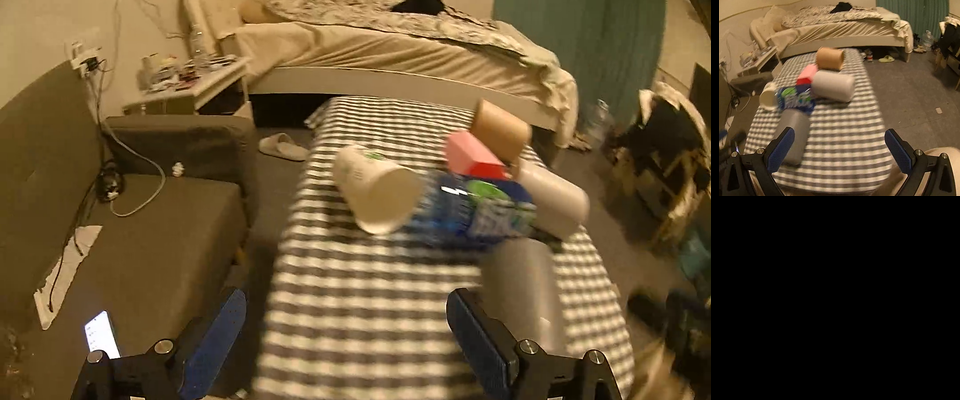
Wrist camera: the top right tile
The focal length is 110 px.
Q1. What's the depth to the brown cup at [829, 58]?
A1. Looks like 35.2 cm.

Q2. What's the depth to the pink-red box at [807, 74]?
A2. Looks like 30.1 cm.

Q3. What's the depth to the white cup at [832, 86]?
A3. Looks like 25.6 cm.

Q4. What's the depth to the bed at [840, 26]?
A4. Looks like 103.4 cm.

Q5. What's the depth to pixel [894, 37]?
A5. Looks like 106.0 cm.

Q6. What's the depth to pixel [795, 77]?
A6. Looks like 39.8 cm.

